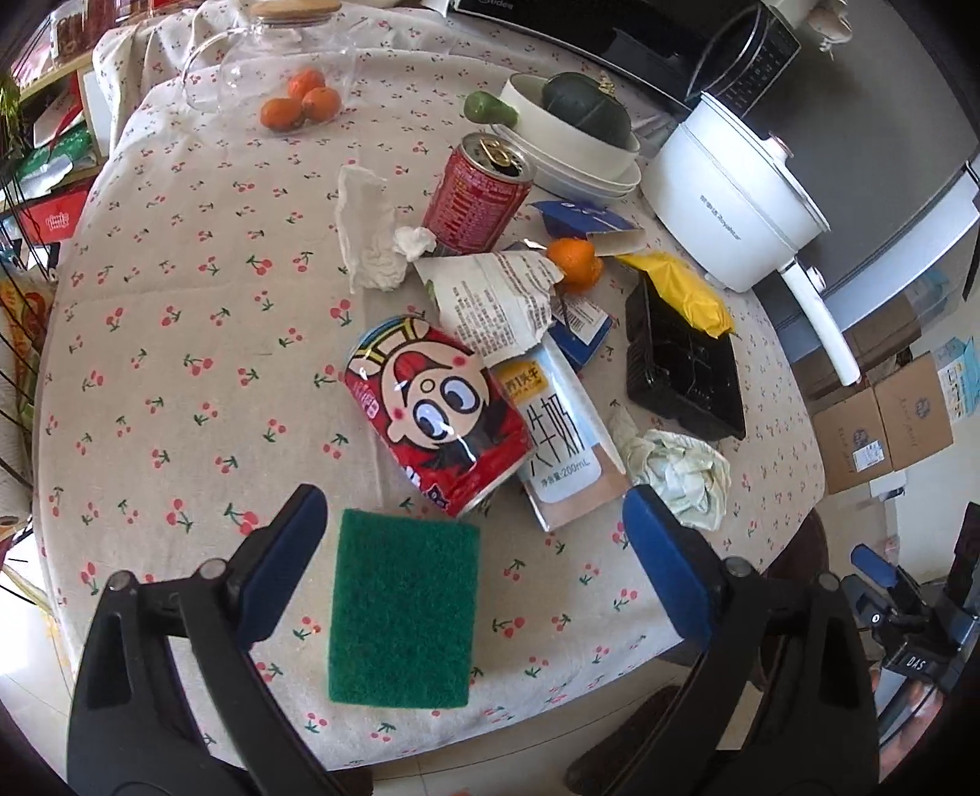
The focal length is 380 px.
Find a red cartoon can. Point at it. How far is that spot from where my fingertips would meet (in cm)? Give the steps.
Where the fingertips would meet: pixel (473, 483), depth ≈ 13.1 cm
Red cartoon can: pixel (438, 413), depth ≈ 14.3 cm
Forward = object depth − fingertip depth = 14.3 − 13.1 = 1.2 cm
Right of the fingertips ≈ -1.3 cm
Down from the fingertips ≈ -2.4 cm
Total distance = √(forward² + right² + down²) = √(1.2² + (-1.3)² + (-2.4)²) = 3.0 cm
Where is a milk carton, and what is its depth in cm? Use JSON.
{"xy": [555, 441], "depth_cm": 17.7}
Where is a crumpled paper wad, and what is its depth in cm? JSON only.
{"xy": [680, 469], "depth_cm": 17.0}
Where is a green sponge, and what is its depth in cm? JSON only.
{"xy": [402, 607], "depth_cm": 13.1}
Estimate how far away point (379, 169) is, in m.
0.271
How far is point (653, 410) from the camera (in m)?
0.242
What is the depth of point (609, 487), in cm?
16.7
